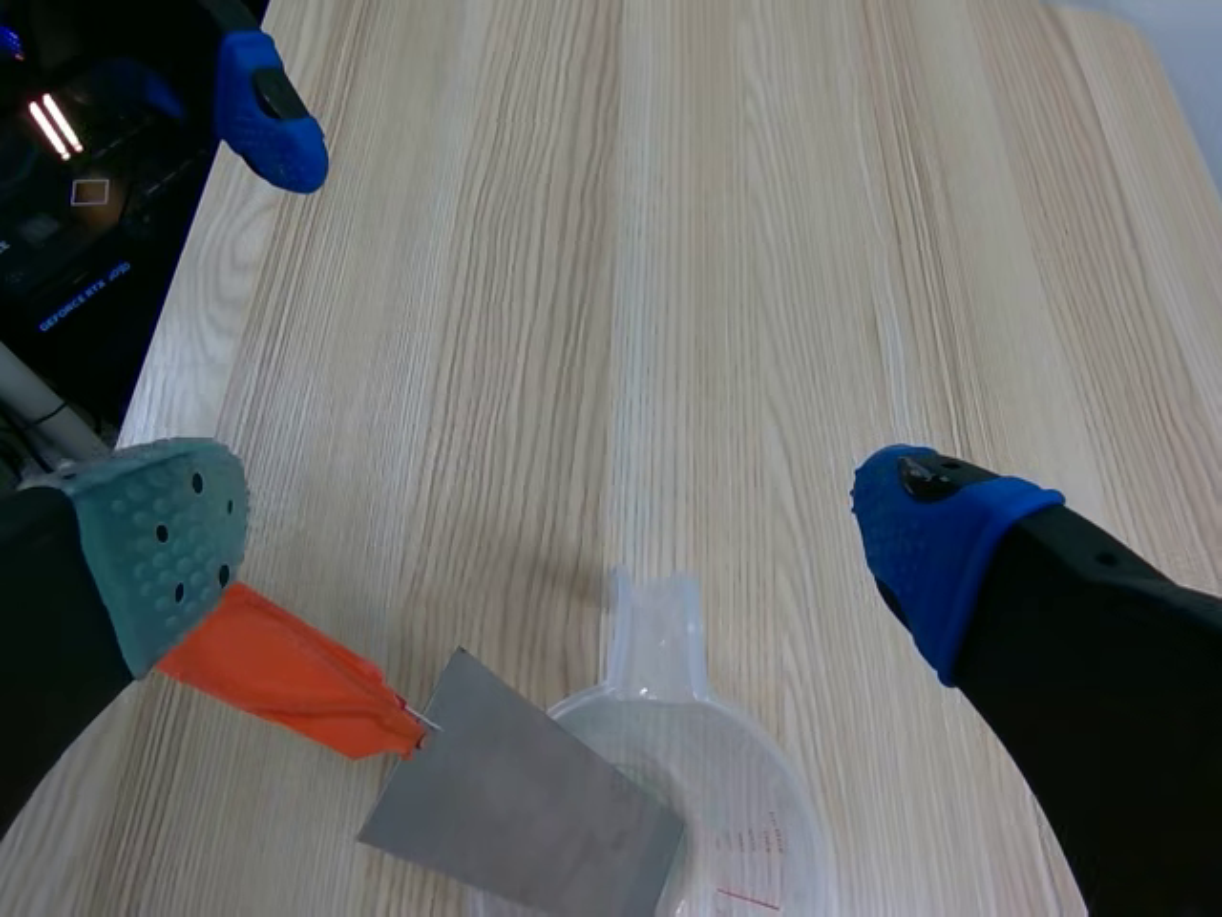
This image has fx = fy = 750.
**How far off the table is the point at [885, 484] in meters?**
about 0.207 m

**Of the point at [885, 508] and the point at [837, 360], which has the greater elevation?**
the point at [885, 508]

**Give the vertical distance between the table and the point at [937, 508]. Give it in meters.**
about 0.218 m

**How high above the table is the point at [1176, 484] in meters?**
about 0.000 m

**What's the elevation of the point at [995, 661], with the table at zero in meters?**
about 0.217 m

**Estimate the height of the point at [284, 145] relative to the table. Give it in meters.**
about 0.176 m

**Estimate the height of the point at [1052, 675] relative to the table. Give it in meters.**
about 0.226 m

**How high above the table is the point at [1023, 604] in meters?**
about 0.226 m

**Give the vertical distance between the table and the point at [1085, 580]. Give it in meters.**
about 0.235 m

